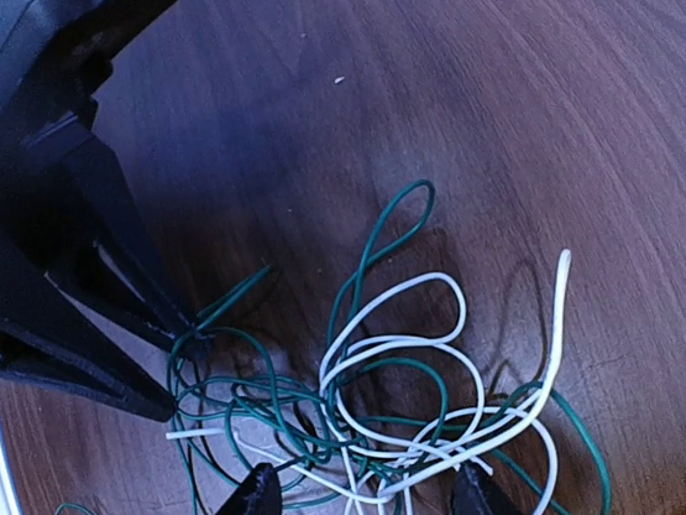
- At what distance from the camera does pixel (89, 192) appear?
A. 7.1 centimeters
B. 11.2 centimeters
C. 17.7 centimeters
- B
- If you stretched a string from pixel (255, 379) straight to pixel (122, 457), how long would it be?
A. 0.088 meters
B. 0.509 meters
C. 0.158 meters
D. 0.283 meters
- A
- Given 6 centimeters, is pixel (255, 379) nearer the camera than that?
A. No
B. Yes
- A
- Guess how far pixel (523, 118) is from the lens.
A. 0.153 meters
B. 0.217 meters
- A
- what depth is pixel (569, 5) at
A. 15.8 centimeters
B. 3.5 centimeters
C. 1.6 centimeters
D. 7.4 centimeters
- A
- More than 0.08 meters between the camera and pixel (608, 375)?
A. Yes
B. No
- A
